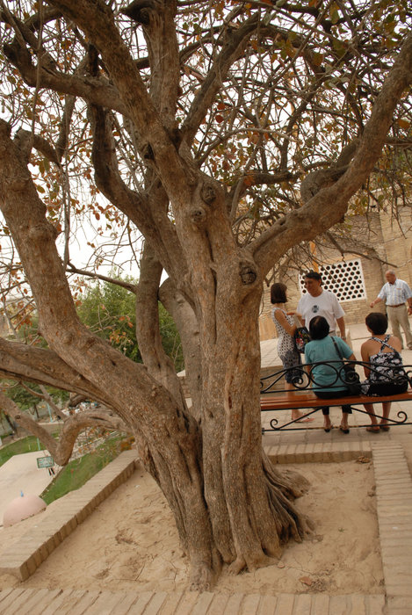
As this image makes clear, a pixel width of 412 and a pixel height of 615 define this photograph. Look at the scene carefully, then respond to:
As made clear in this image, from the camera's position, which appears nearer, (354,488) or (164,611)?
(164,611)

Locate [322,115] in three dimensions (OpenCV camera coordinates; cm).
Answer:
(158, -260, 641)

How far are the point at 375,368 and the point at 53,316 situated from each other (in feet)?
11.0

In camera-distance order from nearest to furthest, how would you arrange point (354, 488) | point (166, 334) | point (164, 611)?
point (164, 611) → point (354, 488) → point (166, 334)

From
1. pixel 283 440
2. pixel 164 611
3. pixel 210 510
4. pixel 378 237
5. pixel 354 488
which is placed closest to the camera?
pixel 164 611

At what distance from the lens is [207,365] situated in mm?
3250

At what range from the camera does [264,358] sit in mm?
10555

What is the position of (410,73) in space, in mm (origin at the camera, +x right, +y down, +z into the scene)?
(1357, -1552, 3137)

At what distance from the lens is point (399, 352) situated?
490 cm

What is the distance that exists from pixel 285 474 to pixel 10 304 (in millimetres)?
4610

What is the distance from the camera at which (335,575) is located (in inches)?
112

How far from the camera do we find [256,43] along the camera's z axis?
173 inches

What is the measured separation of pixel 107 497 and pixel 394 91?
4.23 meters

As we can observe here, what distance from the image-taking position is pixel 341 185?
335 centimetres

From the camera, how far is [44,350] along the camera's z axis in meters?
3.43

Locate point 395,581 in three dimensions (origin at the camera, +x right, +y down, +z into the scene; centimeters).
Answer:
(98, 141, 244)

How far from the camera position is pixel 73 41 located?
4910 mm

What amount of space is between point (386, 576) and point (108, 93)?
12.4ft

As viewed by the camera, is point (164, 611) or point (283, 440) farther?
point (283, 440)

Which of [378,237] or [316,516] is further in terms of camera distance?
[378,237]

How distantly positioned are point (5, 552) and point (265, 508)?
6.74ft

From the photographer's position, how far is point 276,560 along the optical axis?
313 centimetres

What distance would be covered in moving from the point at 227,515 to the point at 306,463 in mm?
1635
